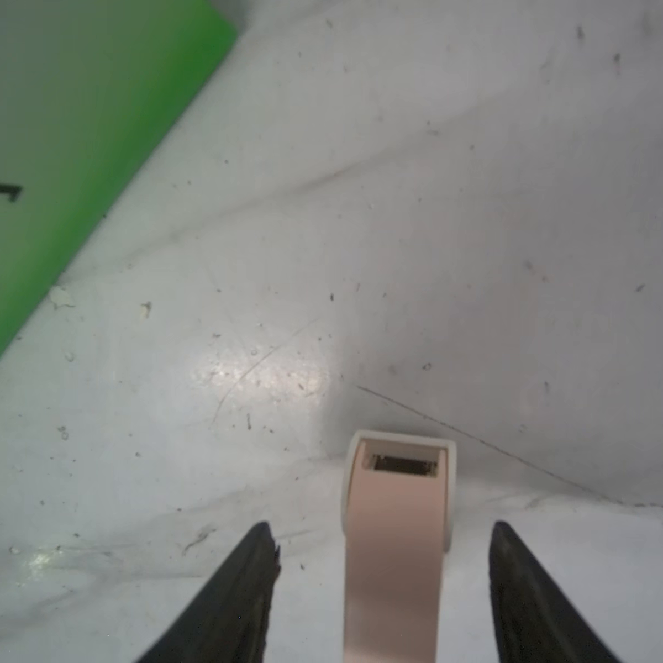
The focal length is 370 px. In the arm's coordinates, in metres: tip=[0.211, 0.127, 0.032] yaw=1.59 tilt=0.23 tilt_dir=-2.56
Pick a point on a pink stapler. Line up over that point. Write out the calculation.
Pink stapler: at (391, 546)
Where the gripper would land: (383, 542)
Offset right in the image ~ 0.003 m
Offset up in the image ~ 0.005 m
Image right, in the arm's axes = (cos(yaw), sin(yaw)) = (cos(1.59), sin(1.59)) = (-0.019, 1.000)
Image up, in the arm's axes = (-sin(yaw), cos(yaw)) = (-1.000, -0.019)
Move = offset right * image right + offset up * image up = 0.003 * (-0.019, 1.000) + 0.005 * (-1.000, -0.019) = (-0.005, 0.003) m
New position = tip + move = (0.211, 0.127) + (-0.005, 0.003) = (0.206, 0.130) m
Length of the move = sqrt((-0.005)**2 + 0.003**2) = 0.006 m
Lined up already (within 0.02 m)? 0.006 < 0.02, so yes
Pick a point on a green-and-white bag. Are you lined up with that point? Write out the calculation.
Green-and-white bag: at (37, 144)
Where the gripper would land: (383, 542)
Offset right in the image ~ -0.067 m
Offset up in the image ~ 0.087 m
Image right, in the arm's axes = (cos(yaw), sin(yaw)) = (cos(1.59), sin(1.59)) = (-0.019, 1.000)
Image up, in the arm's axes = (-sin(yaw), cos(yaw)) = (-1.000, -0.019)
Move = offset right * image right + offset up * image up = -0.067 * (-0.019, 1.000) + 0.087 * (-1.000, -0.019) = (-0.086, -0.069) m
New position = tip + move = (0.211, 0.127) + (-0.086, -0.069) = (0.125, 0.058) m
Length of the move = sqrt((-0.086)**2 + (-0.069)**2) = 0.110 m
Lined up (within 0.02 m)? 0.110 >= 0.02, so no
